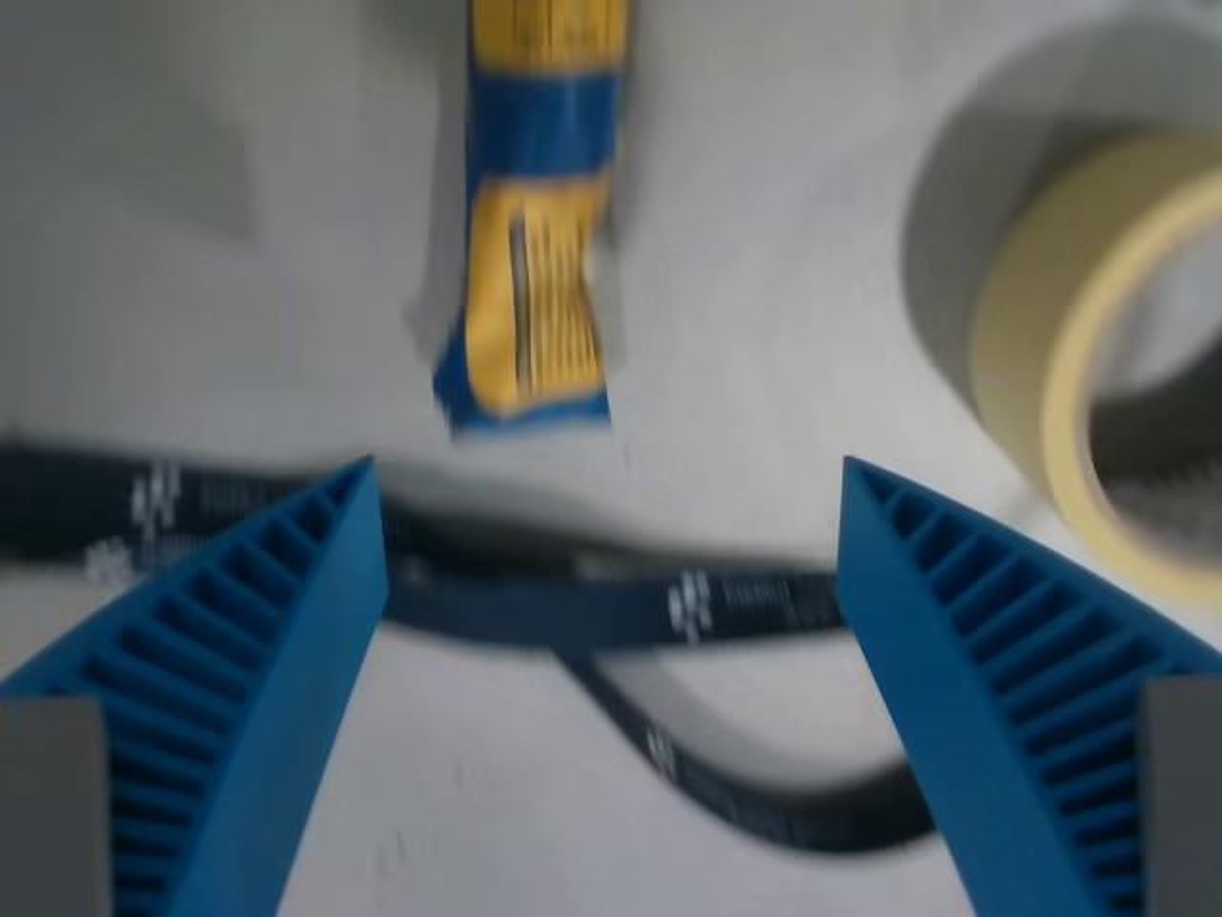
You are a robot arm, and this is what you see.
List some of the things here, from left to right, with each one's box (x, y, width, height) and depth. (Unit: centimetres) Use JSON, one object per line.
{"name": "black lanyard", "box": [0, 443, 934, 411], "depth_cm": 28.8}
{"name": "blue and yellow wrapper", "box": [433, 0, 195, 430], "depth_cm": 22.6}
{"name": "beige masking tape roll", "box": [970, 134, 252, 468], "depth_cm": 23.8}

